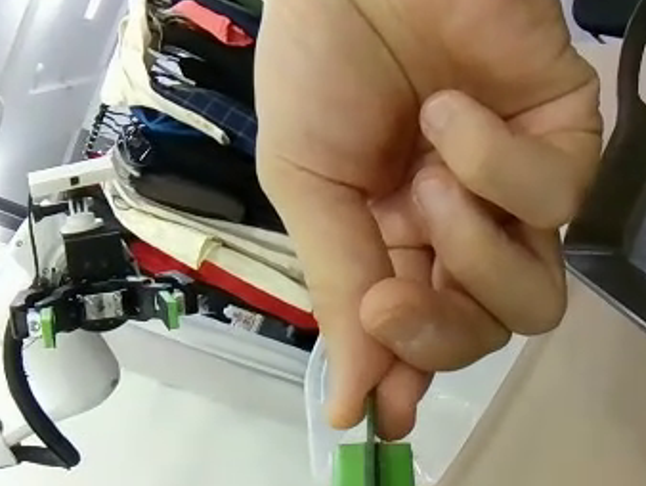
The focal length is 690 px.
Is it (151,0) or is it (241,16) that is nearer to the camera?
(241,16)

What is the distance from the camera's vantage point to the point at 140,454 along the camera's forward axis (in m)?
1.78

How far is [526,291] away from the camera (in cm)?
16.9

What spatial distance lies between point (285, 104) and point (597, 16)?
5.607 feet

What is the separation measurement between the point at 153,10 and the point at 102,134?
38.2cm

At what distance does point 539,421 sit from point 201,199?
1.40 m

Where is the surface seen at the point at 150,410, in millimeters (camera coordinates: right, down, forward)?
(-464, 438, 1757)

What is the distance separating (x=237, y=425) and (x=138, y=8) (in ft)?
3.72

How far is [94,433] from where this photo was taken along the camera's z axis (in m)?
1.76

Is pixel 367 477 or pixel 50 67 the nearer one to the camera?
pixel 367 477

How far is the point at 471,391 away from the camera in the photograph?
510 millimetres

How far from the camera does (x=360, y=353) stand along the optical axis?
179 millimetres

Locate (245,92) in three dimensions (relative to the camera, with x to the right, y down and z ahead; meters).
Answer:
(-0.189, -0.363, 1.638)

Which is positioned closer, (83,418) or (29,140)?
(83,418)

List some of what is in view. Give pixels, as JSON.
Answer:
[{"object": "PCB", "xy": [367, 427]}]

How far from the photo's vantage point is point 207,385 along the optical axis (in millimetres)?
1787

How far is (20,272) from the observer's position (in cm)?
60.7

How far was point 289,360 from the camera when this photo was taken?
212.9 centimetres
